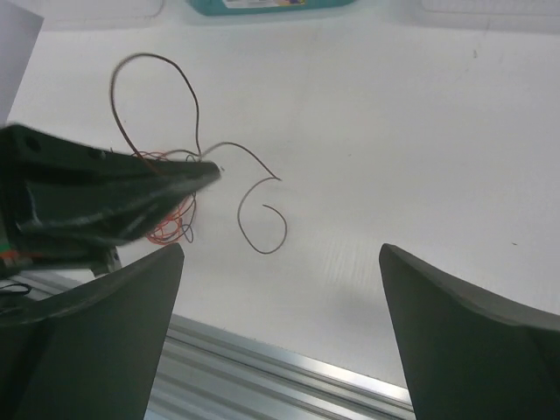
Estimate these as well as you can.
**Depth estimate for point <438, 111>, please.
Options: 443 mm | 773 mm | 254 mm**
443 mm

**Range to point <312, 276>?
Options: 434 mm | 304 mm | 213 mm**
434 mm

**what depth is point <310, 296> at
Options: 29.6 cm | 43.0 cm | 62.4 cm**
43.0 cm

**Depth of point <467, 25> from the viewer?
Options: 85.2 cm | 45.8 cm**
45.8 cm

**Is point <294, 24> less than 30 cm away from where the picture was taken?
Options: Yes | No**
No

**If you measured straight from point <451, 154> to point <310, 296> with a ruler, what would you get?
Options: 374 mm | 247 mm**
247 mm

